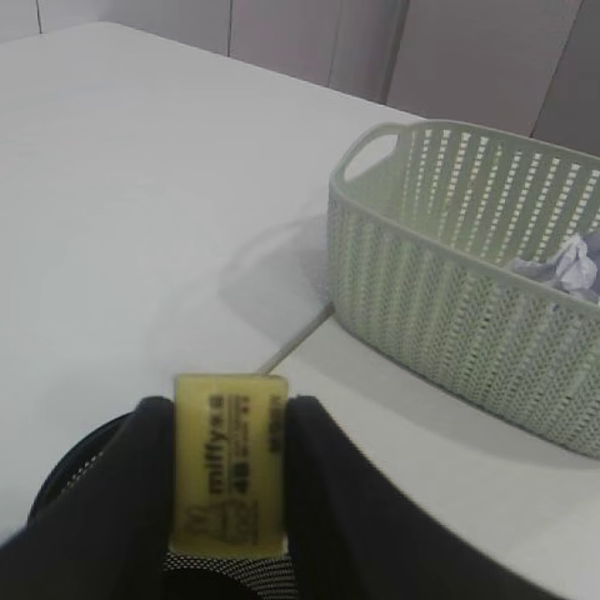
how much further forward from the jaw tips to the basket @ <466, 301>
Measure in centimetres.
17.1 cm.
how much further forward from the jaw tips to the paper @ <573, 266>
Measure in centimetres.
19.2 cm.
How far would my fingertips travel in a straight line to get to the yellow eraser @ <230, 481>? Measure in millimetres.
12 mm.
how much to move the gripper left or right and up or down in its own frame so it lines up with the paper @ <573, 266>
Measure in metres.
Right by 0.174 m, then down by 0.032 m.
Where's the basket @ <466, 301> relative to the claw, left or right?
Right.
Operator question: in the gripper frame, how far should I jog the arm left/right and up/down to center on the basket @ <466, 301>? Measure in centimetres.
Right by 11.5 cm, then down by 4.3 cm.
